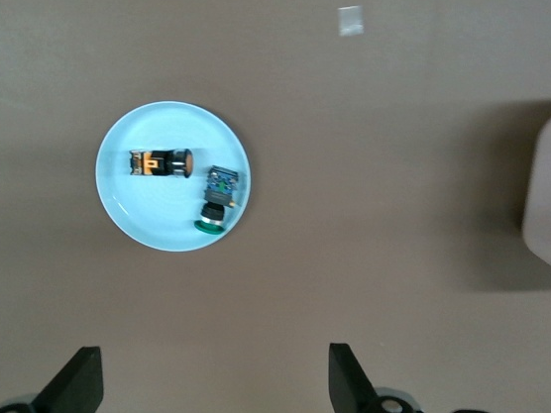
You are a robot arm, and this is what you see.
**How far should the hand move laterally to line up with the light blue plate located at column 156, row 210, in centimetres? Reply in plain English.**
Seen from the wrist camera, the light blue plate is offset from the fingertips by 10.0 centimeters left.

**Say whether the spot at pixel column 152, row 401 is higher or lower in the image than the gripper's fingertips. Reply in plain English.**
In the image, the spot at pixel column 152, row 401 appears lower than the gripper's fingertips.

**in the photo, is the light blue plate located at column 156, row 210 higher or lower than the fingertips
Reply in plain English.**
The light blue plate located at column 156, row 210 is higher in the photo.

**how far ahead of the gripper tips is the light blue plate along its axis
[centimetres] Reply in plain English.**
The light blue plate lies ahead of the gripper tips, along the gripper axis, by 33.1 centimeters.

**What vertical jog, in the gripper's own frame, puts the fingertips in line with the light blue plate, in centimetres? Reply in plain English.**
On the wrist cam picture, the light blue plate is away from where the fingers aim, vertically, by 2.9 centimeters up.

